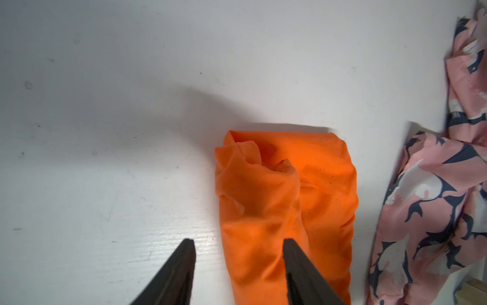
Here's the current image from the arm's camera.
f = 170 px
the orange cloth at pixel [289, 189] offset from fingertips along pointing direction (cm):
5
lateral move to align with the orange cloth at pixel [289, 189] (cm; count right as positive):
4
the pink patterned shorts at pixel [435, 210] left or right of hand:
right
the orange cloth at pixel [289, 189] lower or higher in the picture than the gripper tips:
higher
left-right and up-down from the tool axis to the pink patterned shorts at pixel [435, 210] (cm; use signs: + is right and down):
(34, 14)
